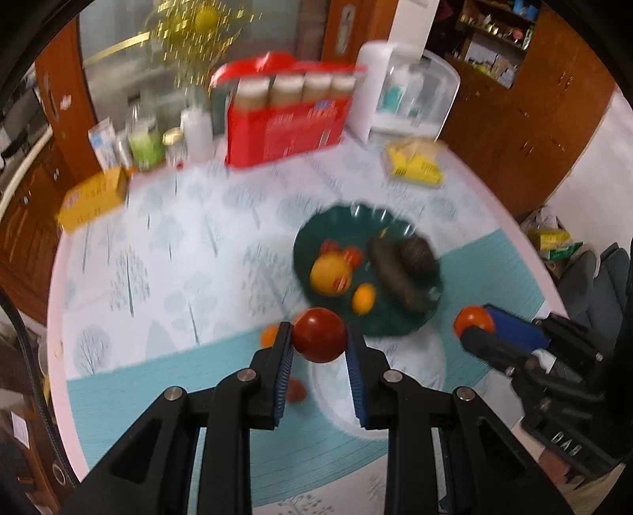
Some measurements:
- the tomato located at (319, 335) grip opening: 26mm
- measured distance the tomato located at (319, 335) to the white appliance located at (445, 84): 683mm
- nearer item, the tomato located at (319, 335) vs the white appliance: The tomato
